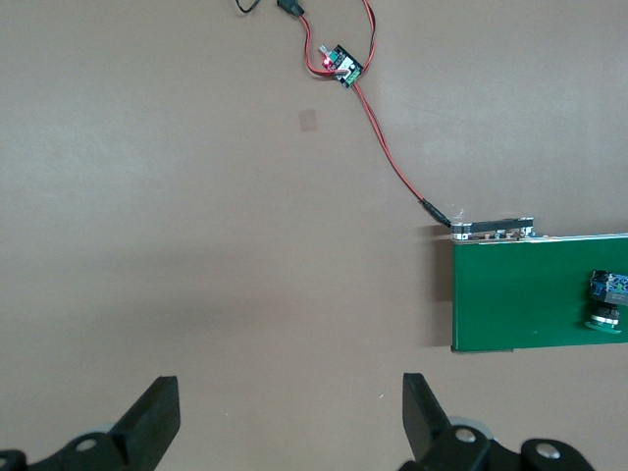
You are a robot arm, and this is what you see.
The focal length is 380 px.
> depth from camera for point (499, 274)
In metres, please. Format: JSON
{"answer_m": 0.500}
> Distance of the green button at pixel (607, 299) from the lens in metres? Format: JSON
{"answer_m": 0.484}
> Is point (242, 310) nearer than 0.2 m to the camera or not? Format: JSON
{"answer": false}
> Kindly provide the distance between the green button at pixel (607, 299) and point (506, 240). In metres, please. Format: JSON
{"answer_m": 0.147}
> How far does the camera sit from point (177, 437) in metres? Format: JSON
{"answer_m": 0.612}
> Which is at a greater distance from the camera, point (506, 240) or point (255, 283)? Format: JSON
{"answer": "point (255, 283)"}
> I need to know: is point (555, 101) over 0.2 m from the camera? Format: JSON
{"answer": true}
> Calculate the distance from point (499, 274) to point (242, 310). In metres, please. Format: JSON
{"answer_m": 0.369}
